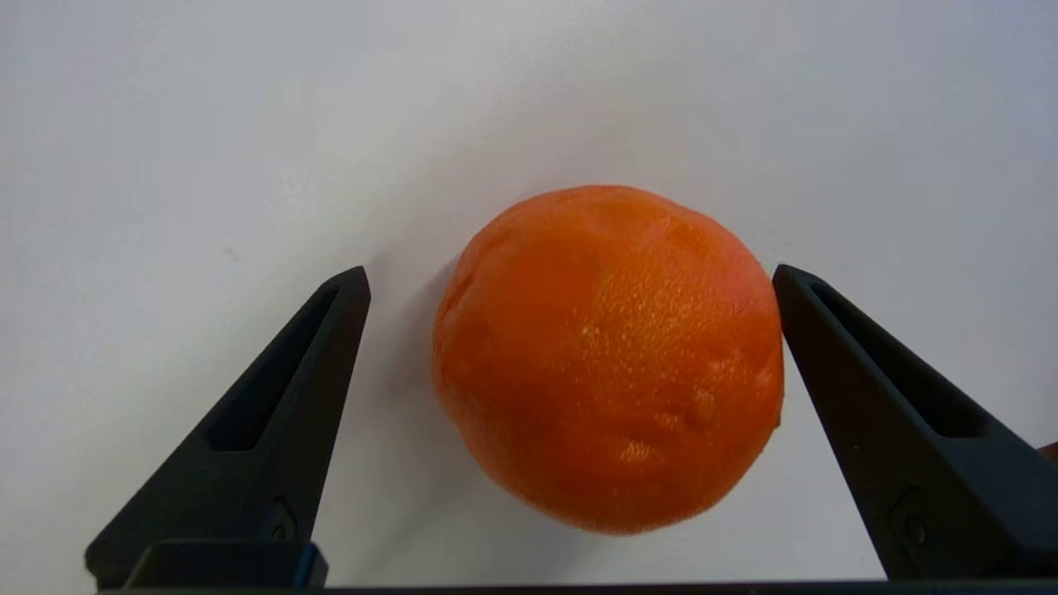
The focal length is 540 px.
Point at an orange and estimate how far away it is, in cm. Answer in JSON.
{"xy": [607, 331], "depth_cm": 8.6}
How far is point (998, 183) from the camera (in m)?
0.203
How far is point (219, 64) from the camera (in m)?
0.126
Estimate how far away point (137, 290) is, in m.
0.128
